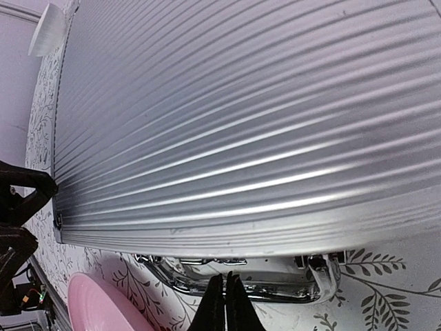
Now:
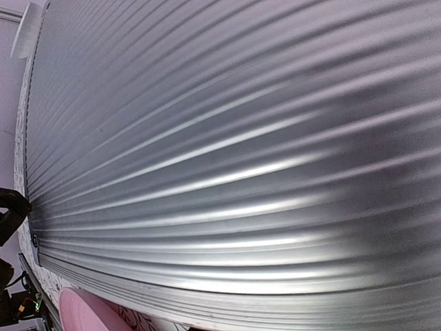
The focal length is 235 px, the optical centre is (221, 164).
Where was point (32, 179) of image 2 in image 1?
[61, 164]
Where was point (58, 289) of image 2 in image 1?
[65, 279]
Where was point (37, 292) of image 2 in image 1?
[42, 284]
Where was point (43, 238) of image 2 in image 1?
[70, 215]
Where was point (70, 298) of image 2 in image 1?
[80, 284]
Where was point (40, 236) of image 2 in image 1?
[66, 214]
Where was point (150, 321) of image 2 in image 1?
[158, 303]
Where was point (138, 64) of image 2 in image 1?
[179, 69]
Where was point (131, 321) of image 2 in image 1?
[139, 305]
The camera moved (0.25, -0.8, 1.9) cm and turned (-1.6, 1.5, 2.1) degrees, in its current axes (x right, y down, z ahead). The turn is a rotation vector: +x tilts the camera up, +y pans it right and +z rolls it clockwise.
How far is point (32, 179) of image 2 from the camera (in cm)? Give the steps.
In image 1: (61, 164)
Lens distortion: too large to triangulate
Estimated depth ≈ 9.8 cm
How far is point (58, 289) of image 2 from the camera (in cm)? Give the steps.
In image 1: (65, 279)
Lens distortion: too large to triangulate
Estimated depth ≈ 26.0 cm
